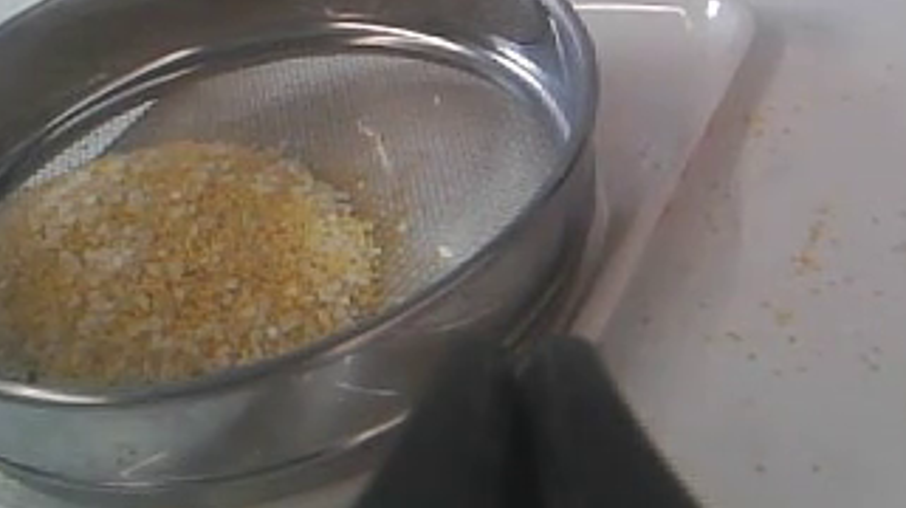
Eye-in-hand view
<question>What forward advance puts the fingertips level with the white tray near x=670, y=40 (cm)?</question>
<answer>34.0 cm ahead.</answer>
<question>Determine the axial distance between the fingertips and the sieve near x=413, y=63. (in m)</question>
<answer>Roughly 0.341 m.</answer>
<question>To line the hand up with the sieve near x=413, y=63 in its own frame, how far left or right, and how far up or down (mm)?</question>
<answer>The alignment correction needed for the sieve near x=413, y=63 in the tool frame is 25 mm to the left and 87 mm down.</answer>
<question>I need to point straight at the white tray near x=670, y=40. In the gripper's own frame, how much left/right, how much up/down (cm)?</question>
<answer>It's 6.2 cm to the right and 7.9 cm down.</answer>
